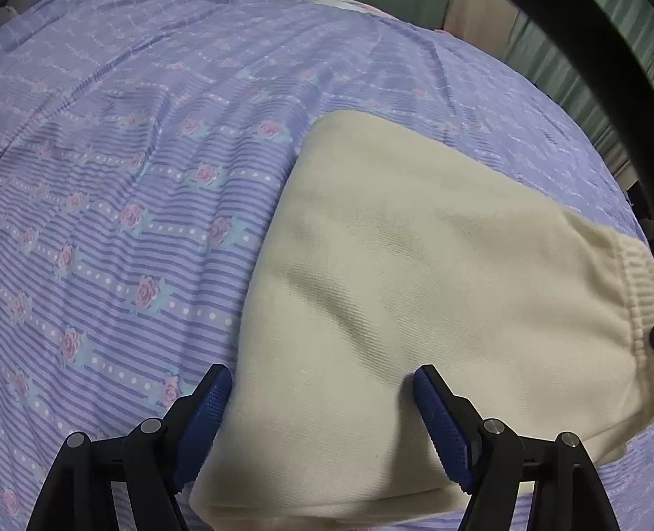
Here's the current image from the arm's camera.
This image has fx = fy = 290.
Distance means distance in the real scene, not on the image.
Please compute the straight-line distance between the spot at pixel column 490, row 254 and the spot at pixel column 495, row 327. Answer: Looks like 1.5 inches.
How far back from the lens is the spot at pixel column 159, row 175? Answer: I'd say 7.3 inches.
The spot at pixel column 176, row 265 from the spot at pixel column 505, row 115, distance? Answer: Approximately 20.2 inches.
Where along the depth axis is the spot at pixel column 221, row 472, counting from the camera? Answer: 3.1 inches, roughly.
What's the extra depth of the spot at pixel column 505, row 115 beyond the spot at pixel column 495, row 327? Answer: The spot at pixel column 505, row 115 is 9.8 inches farther back.
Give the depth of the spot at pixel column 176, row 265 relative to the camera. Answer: The camera is 6.2 inches from the spot at pixel column 176, row 265.
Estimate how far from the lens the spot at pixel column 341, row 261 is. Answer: 4.7 inches.
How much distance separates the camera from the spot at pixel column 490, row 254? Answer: Looks like 5.5 inches.
